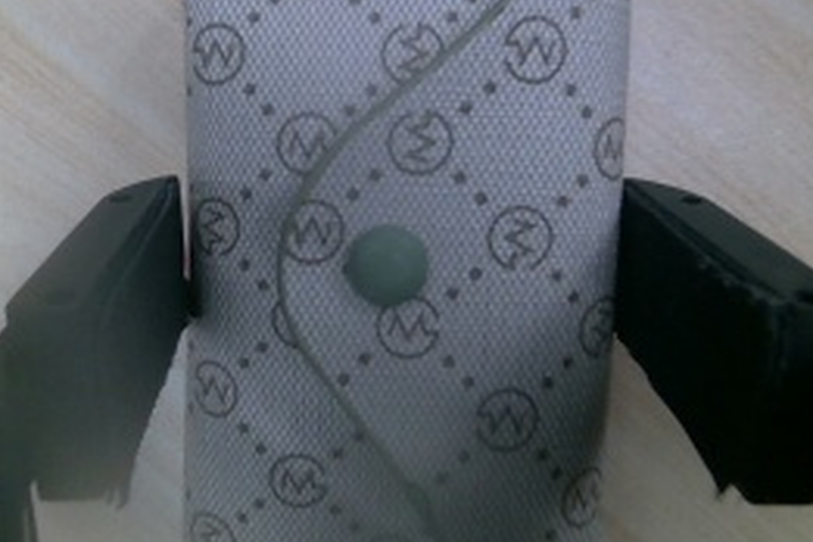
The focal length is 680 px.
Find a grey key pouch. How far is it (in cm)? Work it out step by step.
Position in the image: (409, 272)
Endpoints: (191, 239), (615, 239)
Span in pixels = 615 − 191 = 424 px
True span ≈ 5.4 cm
Depth = focal length × true span / span in pixels = 680 × 5.4 / 424 = 8.7 cm
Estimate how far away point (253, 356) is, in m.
0.094
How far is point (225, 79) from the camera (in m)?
0.095
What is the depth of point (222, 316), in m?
0.085
